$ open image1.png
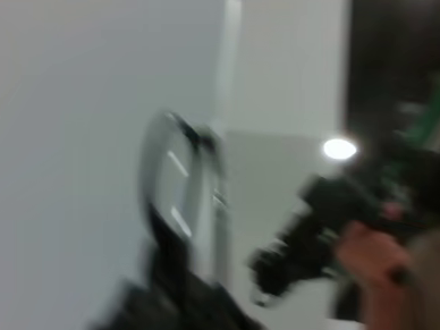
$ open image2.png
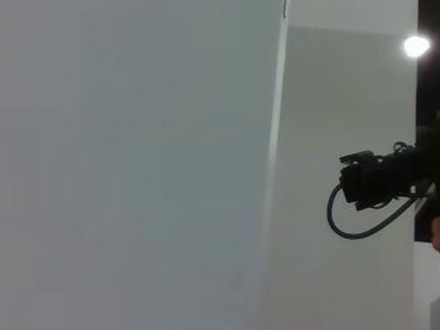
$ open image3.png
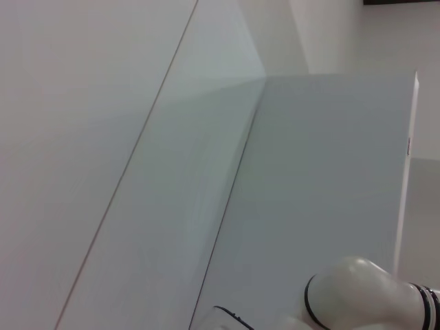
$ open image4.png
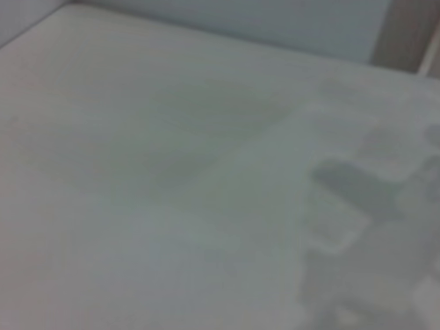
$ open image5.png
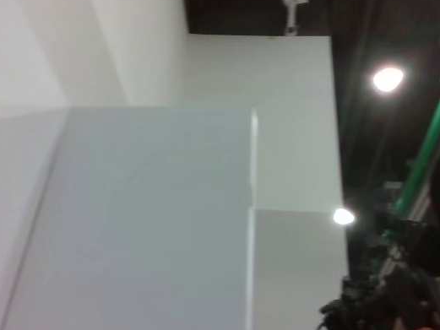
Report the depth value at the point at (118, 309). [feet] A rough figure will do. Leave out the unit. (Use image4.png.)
1
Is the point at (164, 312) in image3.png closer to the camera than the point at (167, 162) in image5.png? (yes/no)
Yes
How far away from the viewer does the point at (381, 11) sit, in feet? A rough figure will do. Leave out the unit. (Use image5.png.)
12
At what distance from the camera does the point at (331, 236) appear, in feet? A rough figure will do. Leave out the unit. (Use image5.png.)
6
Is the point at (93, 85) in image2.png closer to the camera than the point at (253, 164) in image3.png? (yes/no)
Yes
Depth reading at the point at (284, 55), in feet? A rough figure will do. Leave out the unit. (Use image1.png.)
7
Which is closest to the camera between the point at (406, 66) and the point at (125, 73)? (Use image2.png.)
point at (125, 73)
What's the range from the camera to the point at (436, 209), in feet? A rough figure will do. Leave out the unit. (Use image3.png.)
6
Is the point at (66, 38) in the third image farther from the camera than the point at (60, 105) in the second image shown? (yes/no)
No
